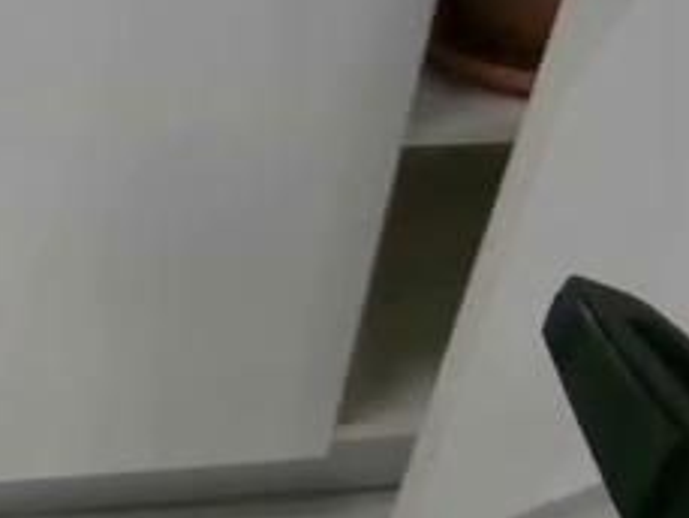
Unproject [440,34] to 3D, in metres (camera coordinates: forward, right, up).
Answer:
(0.783, 0.064, 0.163)

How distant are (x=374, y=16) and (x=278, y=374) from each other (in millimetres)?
283

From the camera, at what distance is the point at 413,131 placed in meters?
0.715

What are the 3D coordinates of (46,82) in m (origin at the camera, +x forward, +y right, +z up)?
(0.578, -0.176, 0.106)

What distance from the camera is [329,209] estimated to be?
0.699 metres

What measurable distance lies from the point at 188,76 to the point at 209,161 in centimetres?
6.2

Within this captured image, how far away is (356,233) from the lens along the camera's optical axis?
2.359 feet

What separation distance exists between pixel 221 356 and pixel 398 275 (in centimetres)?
30.1

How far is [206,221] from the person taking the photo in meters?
0.671

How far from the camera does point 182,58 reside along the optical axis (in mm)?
599

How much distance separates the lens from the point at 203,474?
34.77 inches

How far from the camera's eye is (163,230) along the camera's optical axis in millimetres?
665

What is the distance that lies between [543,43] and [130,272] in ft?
1.109

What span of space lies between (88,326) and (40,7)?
0.234 metres

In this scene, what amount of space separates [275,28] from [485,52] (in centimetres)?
22.1

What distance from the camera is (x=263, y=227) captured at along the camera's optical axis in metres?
0.691

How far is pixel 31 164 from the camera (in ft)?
1.982

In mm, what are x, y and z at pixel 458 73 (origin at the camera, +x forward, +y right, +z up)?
(772, 77, 132)
